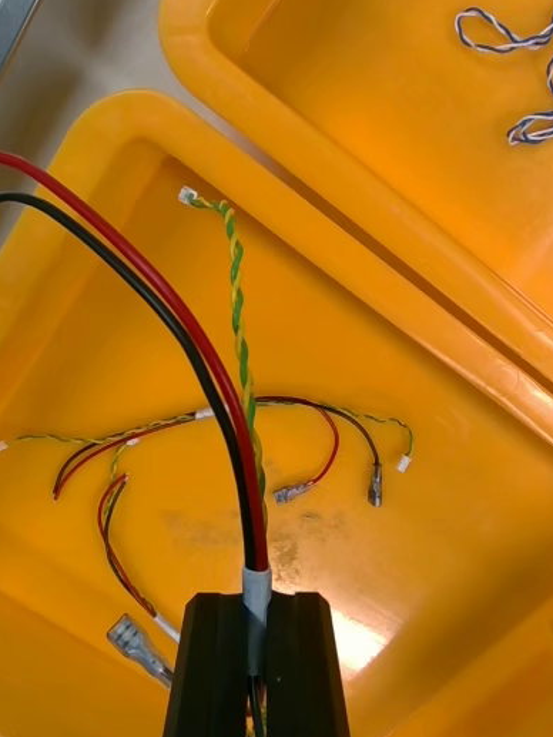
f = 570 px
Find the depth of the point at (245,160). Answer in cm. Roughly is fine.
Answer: ~18 centimeters.
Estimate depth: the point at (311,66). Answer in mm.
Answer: ~224 millimeters.
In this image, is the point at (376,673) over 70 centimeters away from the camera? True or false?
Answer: False.
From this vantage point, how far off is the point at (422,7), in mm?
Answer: ~215 millimeters.
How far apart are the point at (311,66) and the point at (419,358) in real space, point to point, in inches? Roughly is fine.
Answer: ~5 inches.
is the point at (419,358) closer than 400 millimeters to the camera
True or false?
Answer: True.
